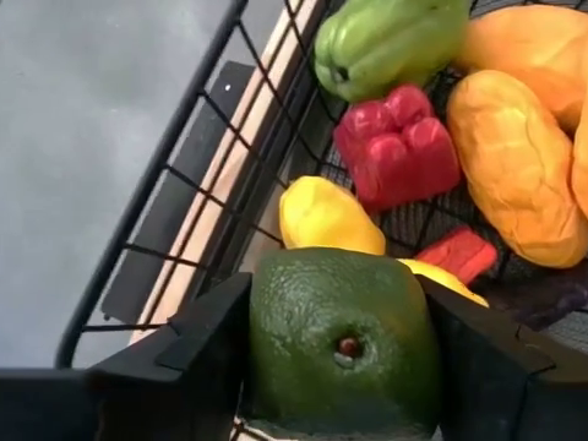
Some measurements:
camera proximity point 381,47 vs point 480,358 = point 480,358
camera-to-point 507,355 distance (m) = 0.062
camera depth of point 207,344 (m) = 0.067
